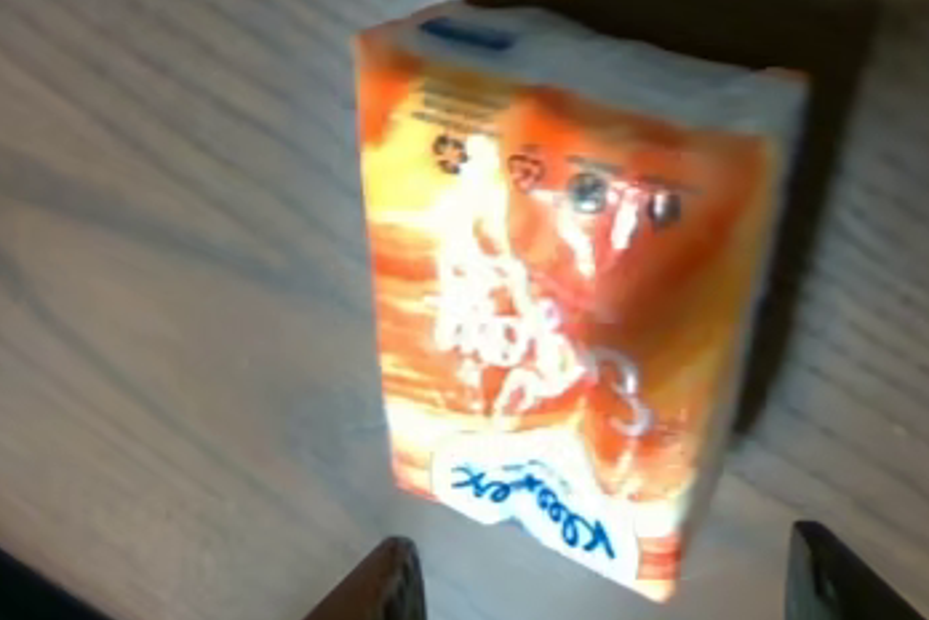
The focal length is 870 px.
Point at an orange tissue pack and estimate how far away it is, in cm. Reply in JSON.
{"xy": [556, 332], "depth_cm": 10.1}
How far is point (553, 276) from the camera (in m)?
0.10
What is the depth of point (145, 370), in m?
0.20
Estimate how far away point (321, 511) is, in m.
0.20
